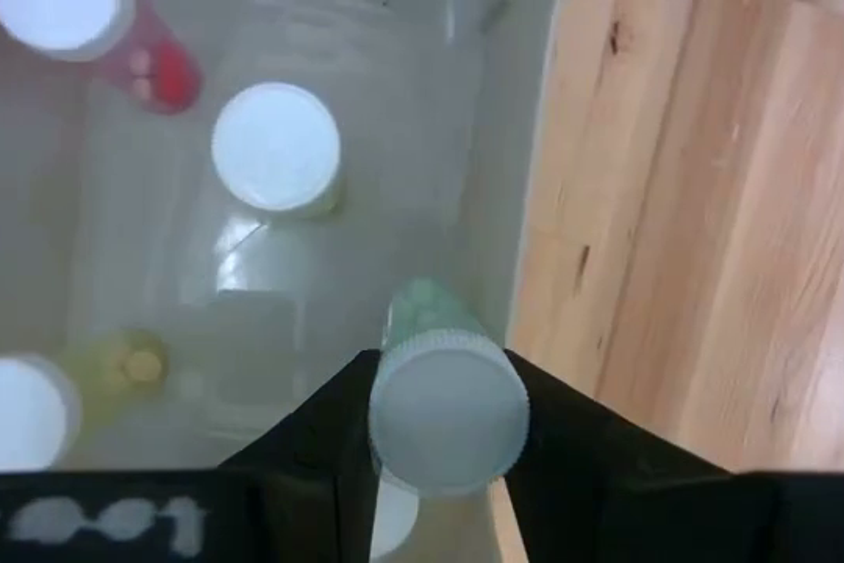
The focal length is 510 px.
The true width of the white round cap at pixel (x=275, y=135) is 26 mm.
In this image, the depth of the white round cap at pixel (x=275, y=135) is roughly 102 mm.
